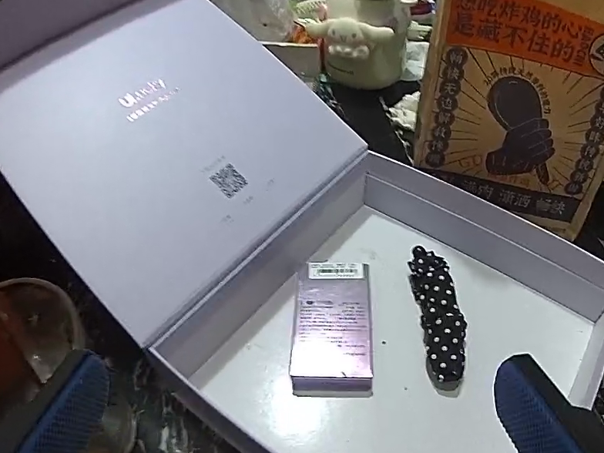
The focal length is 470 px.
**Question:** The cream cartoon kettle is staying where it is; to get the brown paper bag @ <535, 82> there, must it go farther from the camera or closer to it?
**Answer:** farther

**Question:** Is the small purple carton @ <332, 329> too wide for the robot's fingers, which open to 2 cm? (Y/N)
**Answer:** Y

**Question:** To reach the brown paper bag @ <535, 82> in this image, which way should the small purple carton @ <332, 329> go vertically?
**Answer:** up

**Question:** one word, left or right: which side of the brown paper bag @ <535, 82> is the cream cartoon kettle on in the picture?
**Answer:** left

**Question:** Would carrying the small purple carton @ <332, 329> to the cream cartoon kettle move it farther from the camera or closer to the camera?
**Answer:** farther

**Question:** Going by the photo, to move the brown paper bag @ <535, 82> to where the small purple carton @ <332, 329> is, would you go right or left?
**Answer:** left

